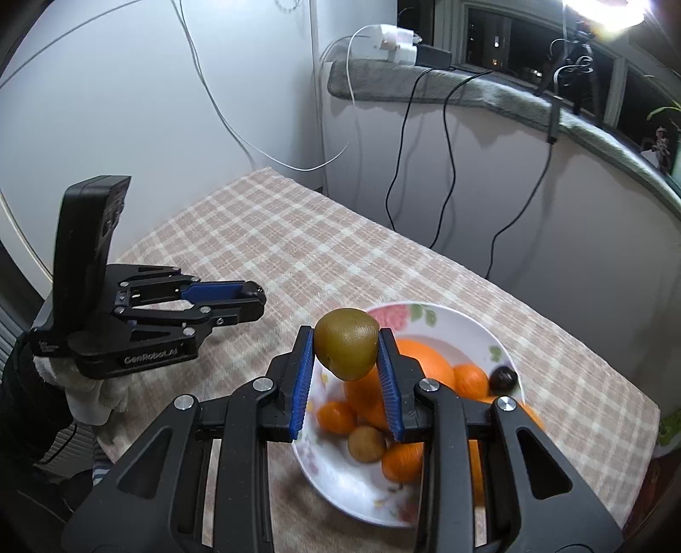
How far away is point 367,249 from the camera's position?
310mm

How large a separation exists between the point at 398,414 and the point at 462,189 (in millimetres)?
425

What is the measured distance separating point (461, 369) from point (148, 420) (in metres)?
0.28

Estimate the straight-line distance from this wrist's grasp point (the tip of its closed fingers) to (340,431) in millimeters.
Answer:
76

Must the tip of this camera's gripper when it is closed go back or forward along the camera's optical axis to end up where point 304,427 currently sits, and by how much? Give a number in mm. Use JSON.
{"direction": "forward", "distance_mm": 26}

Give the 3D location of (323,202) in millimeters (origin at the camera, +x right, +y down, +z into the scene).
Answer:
(-28, -98, 376)

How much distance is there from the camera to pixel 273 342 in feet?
0.76

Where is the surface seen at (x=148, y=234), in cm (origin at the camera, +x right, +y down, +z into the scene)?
(-32.9, -5.9, 35.4)

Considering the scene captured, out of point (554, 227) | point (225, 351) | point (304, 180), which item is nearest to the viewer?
point (225, 351)

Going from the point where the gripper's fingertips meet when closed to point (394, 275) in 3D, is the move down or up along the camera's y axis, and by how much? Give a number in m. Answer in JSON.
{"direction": "up", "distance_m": 0.029}

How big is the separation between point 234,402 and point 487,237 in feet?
1.54

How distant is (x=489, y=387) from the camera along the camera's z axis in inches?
6.26

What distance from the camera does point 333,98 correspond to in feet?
1.50

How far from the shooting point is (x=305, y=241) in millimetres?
319

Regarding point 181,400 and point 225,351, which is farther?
point 225,351

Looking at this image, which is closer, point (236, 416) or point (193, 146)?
point (236, 416)

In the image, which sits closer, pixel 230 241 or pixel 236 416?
pixel 236 416

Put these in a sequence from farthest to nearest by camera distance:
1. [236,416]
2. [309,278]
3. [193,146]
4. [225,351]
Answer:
1. [193,146]
2. [309,278]
3. [225,351]
4. [236,416]

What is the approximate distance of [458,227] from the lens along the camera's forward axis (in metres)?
0.46

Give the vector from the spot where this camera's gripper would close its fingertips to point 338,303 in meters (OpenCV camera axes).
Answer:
(-0.006, -0.002, 0.130)

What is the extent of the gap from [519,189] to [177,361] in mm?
456

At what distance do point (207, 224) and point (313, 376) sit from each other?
29.4 cm

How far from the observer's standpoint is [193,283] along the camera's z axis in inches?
7.30

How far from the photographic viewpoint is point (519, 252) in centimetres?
38.3

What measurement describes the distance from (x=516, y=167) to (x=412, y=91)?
19.4 centimetres

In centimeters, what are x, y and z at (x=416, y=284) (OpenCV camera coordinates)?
(7.9, 1.7, 27.2)

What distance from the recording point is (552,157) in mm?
255
